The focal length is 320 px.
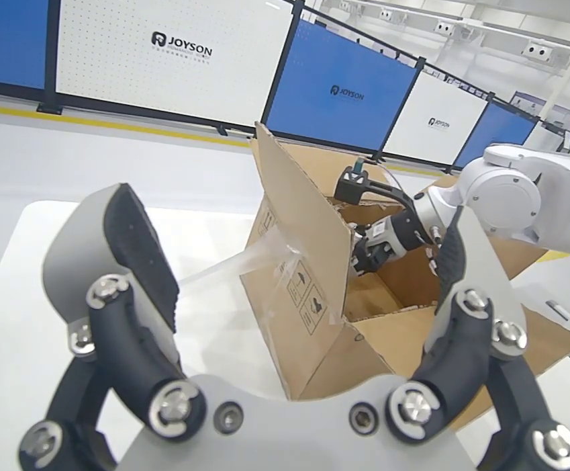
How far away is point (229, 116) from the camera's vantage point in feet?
8.467

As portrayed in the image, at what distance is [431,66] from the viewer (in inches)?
115.32

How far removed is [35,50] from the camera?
176.6 cm

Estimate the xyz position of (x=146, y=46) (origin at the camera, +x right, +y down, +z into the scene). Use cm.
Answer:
(-93.3, -125.0, 199.2)

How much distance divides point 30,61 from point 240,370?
7.742 ft

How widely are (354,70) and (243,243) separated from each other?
2657mm

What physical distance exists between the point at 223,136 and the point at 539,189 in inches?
100.60

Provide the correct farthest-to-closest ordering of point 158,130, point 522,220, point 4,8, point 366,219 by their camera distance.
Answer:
1. point 158,130
2. point 4,8
3. point 366,219
4. point 522,220

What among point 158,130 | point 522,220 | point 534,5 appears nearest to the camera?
point 522,220

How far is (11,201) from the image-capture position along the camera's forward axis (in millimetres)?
1349

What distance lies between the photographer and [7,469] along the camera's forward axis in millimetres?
284

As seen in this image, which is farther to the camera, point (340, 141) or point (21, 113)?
point (340, 141)

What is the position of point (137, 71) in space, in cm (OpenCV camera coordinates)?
(-102.0, -111.9, 208.1)

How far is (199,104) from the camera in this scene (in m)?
2.415

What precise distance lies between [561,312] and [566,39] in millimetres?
5755

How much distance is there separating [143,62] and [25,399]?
2.295m

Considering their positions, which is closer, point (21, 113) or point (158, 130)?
point (21, 113)

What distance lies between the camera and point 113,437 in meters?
0.331

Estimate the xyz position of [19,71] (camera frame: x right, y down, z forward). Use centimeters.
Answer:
(-163.1, -98.5, 181.5)

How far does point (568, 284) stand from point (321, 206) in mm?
3236

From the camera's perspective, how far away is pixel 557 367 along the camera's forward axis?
2.072ft

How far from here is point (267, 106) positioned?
2649 millimetres

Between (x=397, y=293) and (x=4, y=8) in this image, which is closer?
(x=397, y=293)
